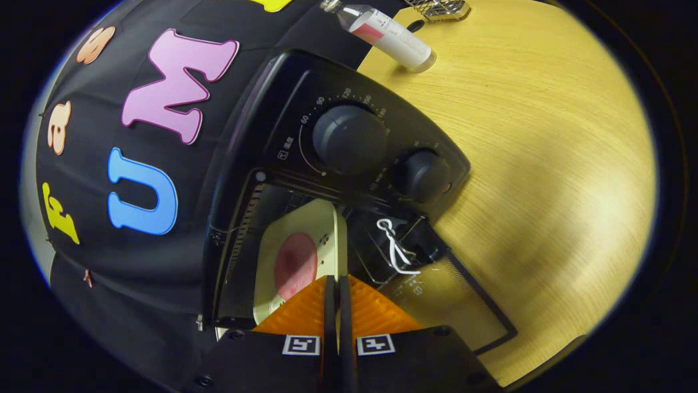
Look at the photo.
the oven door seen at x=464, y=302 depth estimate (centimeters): 16.0
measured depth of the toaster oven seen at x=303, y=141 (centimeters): 10.0
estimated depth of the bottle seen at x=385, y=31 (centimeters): 20.8
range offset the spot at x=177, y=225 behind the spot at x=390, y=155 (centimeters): 46.2
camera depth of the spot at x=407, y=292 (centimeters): 21.3
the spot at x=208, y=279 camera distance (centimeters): 13.3
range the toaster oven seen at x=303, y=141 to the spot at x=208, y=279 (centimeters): 14.1
